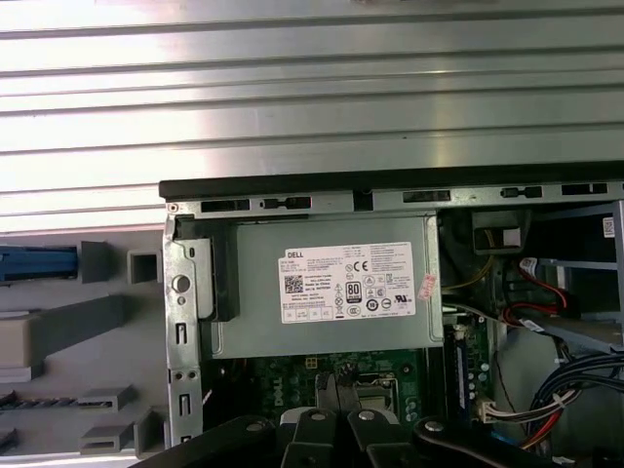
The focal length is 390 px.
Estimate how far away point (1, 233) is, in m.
0.37
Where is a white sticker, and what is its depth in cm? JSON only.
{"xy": [336, 282], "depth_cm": 22.1}
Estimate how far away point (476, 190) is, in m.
0.21
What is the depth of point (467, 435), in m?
0.10
